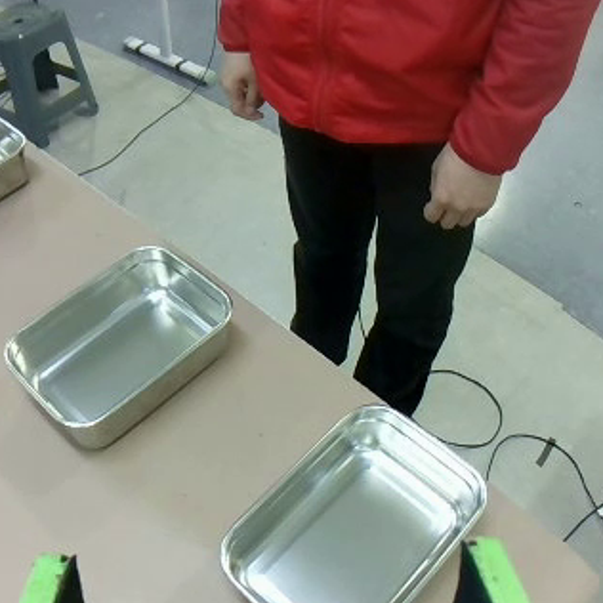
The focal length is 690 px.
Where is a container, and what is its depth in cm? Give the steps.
Location: (340, 546)
Edges: (293, 471), (418, 589)
Span in pixels = sqrt((418 - 293)^2 + (589 - 471)^2) = 172 px
Actual span ≈ 12.9 cm
Depth = focal length * actual span / span in pixels = 690 * 12.9 / 172 = 51.8 cm
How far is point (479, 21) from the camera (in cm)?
62.9
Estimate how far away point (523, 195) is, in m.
2.056
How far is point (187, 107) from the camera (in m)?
2.382
